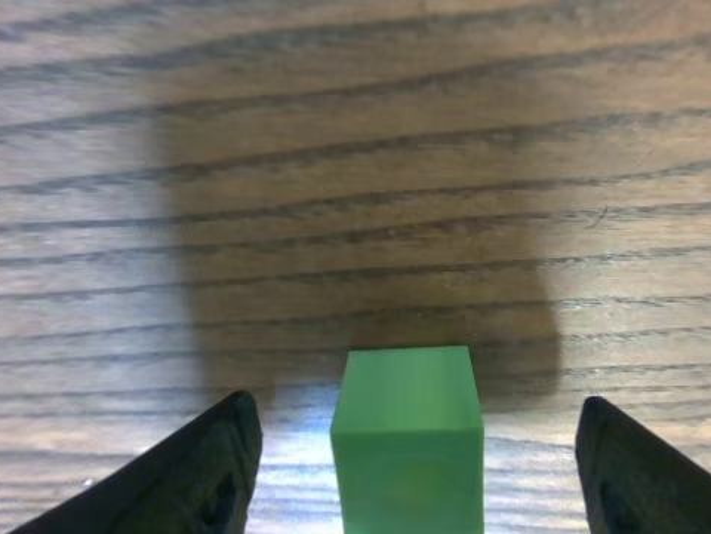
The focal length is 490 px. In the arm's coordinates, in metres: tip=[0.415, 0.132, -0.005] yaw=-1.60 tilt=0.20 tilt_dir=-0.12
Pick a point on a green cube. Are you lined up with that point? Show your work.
Green cube: pixel (406, 419)
Where the gripper would land: (417, 421)
Offset right in the picture ~ -0.001 m
Offset up in the picture ~ 0.010 m
Picture right, in the arm's axes = (cos(yaw), sin(yaw)) = (cos(-1.60), sin(-1.60)) = (-0.029, -1.000)
Picture up, in the arm's axes = (-sin(yaw), cos(yaw)) = (1.000, -0.029)
Move = offset right * picture right + offset up * picture up = -0.001 * (-0.029, -1.000) + 0.010 * (1.000, -0.029) = (0.010, 0.001) m
New position = tip + move = (0.415, 0.132) + (0.010, 0.001) = (0.425, 0.133) m
Distance to move = sqrt(0.010**2 + 0.001**2) = 0.010 m
Lined up (within 0.02 m)? 0.010 < 0.02, so yes
